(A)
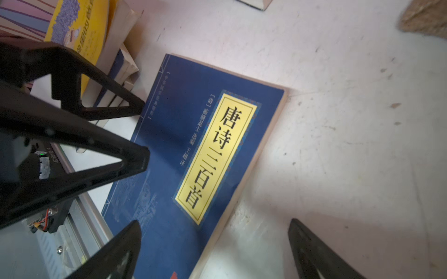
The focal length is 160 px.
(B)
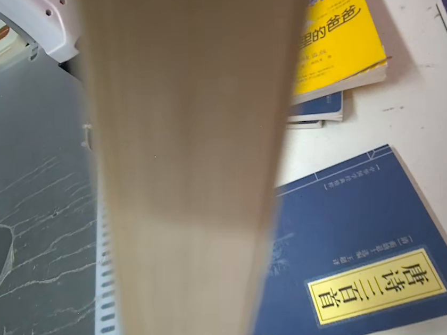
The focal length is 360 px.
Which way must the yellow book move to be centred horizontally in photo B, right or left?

left

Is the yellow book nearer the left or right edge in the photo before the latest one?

left

